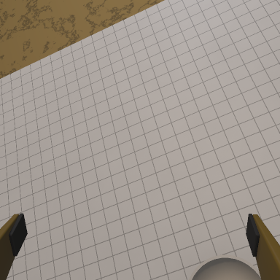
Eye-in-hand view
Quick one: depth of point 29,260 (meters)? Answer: 0.488m
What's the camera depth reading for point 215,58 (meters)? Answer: 0.505m
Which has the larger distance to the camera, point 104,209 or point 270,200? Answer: point 104,209
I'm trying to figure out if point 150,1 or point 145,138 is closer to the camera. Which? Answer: point 145,138
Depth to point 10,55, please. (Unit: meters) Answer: 1.678m
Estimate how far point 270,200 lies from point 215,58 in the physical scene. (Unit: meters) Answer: 0.215m
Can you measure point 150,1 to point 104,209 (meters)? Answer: 1.224m
